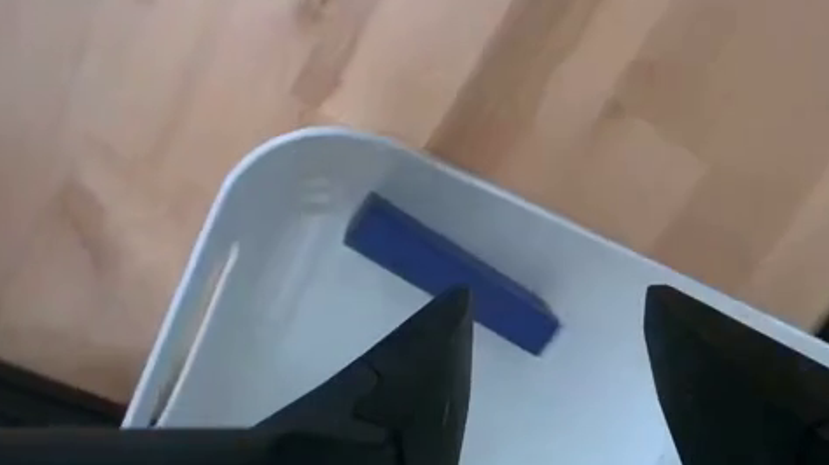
Fill the blank with right or left so the sentence is incorrect for the camera view: 'The gripper is not to the ___ of the small blue block at pixel [389, 236].'
right

Where, left or right, would the white plastic tray at pixel [284, 305] be in a top-bottom flipped copy of the picture?
left

Would a rule saying the gripper must be to the left of the small blue block at pixel [389, 236], in the camera's view, be satisfied?
no

